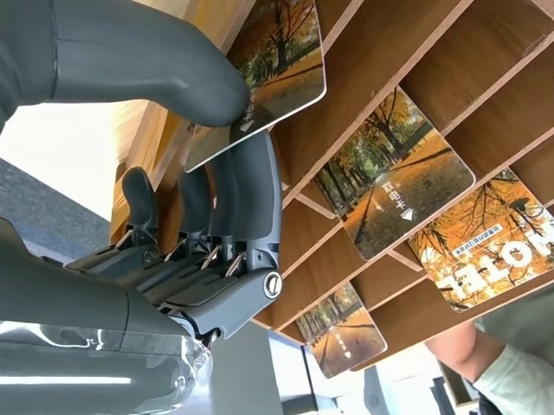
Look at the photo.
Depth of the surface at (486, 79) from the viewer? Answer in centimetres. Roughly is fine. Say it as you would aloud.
twelve centimetres
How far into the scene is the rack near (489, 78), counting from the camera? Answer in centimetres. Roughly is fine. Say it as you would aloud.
twelve centimetres
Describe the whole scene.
A dark robotic hand holds a card with an autumn tree picture next to a brown wooden rack with many slots. Several similar cards sit in the rack, and part of a person's arm is visible at the lower right.
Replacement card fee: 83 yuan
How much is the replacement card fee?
The replacement card fee is 83 yuan.
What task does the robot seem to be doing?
It seems to be putting a card into a wooden rack or taking one out.
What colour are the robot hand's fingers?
Dark grey
